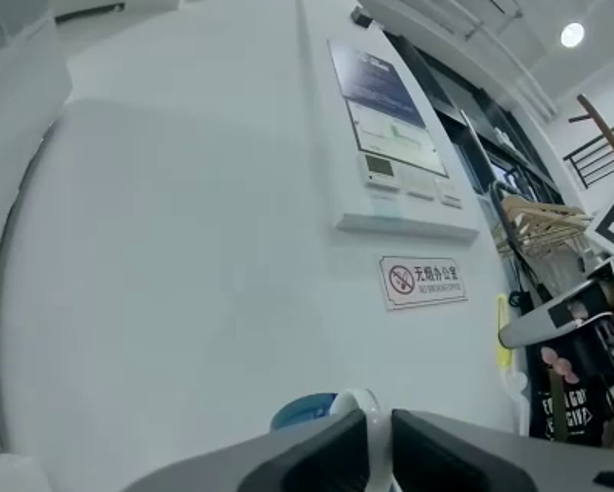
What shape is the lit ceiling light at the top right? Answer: The lit ceiling light looks round.
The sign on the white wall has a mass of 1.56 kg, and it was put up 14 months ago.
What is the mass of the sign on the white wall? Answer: The sign on the white wall has a mass of 1.56 kg.
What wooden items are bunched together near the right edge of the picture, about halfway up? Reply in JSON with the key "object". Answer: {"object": "clothes hangers"}
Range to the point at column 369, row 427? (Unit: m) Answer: 0.082 meters
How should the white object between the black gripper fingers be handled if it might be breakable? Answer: Grip gently and lift slowly.
